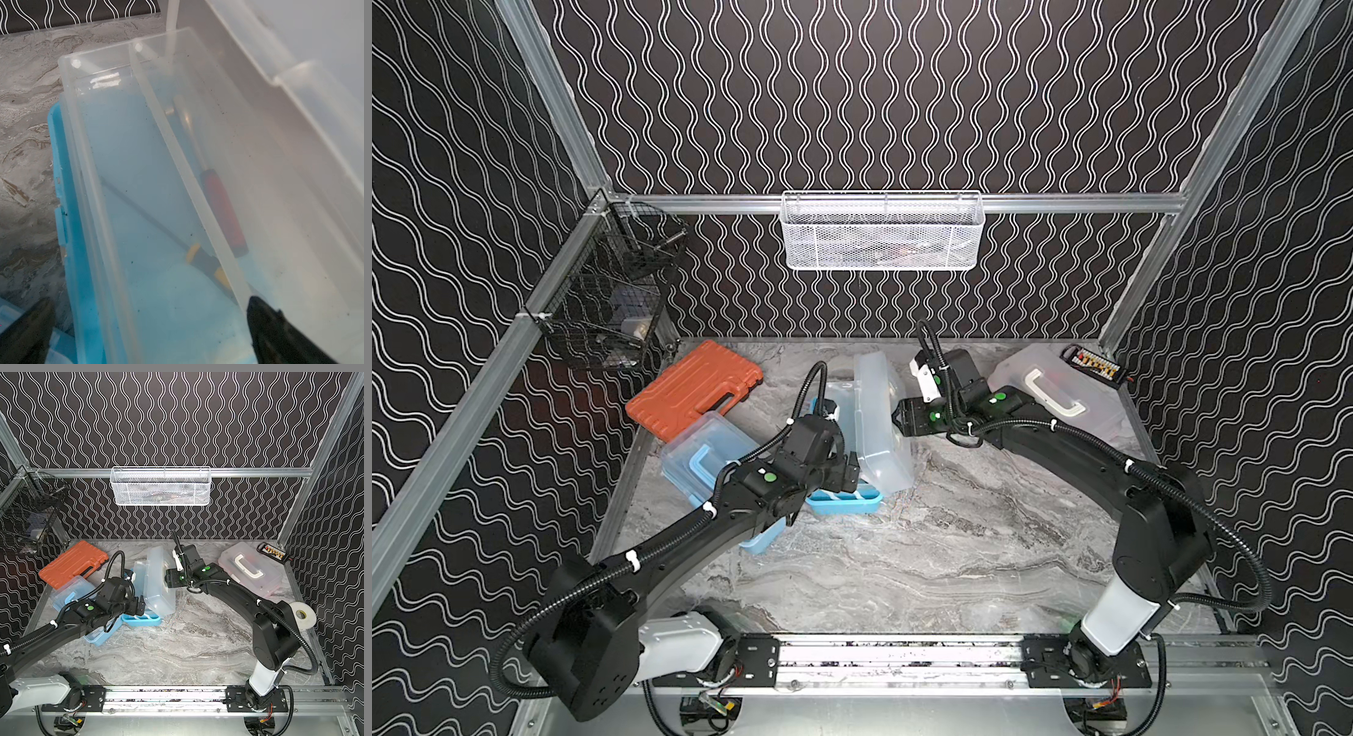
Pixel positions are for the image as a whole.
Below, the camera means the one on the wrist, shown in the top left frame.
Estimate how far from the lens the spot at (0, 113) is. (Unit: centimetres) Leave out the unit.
25.9

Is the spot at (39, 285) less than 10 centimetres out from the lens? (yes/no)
no

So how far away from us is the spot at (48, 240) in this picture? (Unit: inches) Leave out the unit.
8.6

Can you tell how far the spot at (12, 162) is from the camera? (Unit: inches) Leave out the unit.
9.4

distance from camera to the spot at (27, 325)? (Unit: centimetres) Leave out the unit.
6.9

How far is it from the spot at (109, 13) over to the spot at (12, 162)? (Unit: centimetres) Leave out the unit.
33.4

